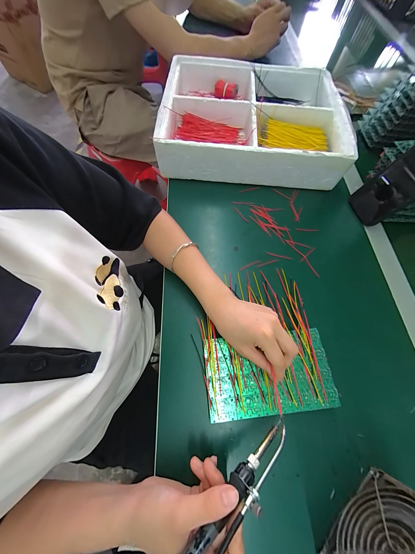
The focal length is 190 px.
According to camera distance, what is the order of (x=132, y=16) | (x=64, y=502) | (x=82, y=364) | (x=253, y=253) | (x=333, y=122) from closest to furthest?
(x=82, y=364) < (x=64, y=502) < (x=253, y=253) < (x=333, y=122) < (x=132, y=16)

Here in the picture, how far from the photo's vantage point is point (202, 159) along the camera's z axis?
1.241 ft

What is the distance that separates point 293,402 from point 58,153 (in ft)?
1.31

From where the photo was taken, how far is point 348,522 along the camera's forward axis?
21.7 cm

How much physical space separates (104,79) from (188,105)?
1.675ft

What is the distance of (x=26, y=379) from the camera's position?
157 millimetres

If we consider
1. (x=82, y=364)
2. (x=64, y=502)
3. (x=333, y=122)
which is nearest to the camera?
(x=82, y=364)

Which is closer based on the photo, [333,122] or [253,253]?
[253,253]

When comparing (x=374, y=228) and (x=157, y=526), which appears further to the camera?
(x=374, y=228)

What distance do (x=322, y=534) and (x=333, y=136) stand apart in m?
0.62

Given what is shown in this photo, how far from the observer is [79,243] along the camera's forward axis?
0.682 feet

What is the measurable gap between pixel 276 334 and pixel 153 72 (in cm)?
256.4

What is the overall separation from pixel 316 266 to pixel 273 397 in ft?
0.80

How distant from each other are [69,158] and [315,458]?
0.46m

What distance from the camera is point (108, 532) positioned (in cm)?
18.3

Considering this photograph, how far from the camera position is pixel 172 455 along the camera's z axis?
246 millimetres

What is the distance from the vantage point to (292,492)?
236 millimetres

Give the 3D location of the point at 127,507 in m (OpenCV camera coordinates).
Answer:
(-0.079, 0.226, 0.191)

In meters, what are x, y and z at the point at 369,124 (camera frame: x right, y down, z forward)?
(0.416, -0.390, 0.498)

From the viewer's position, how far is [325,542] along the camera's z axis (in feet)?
0.71

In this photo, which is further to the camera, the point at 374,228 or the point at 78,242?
the point at 374,228

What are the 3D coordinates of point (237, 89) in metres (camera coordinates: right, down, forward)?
(0.076, -0.481, 0.500)

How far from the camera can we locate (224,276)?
33.8 cm
